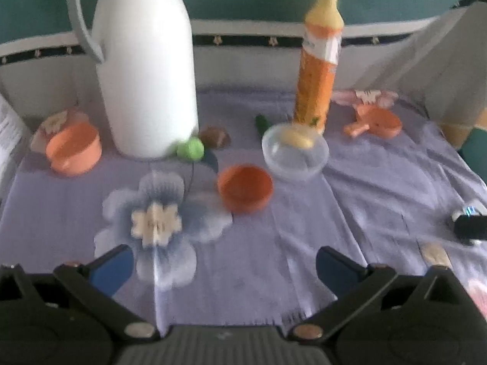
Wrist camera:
What's the grasp width for the orange bowl at (245, 187)? Approx. 6.6 cm.
how far away is the purple flowered cloth at (382, 197) from the camera in this shot Approx. 35.3 cm.
From the camera, how far is the orange bottle at (324, 24)? Approx. 32.3 cm.
